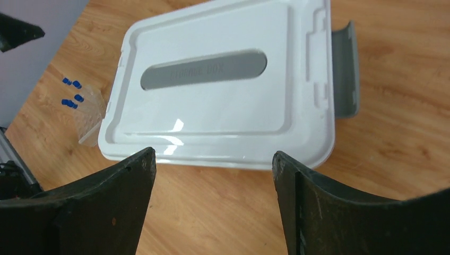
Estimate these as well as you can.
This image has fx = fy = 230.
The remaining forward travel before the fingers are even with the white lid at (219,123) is 7 centimetres.
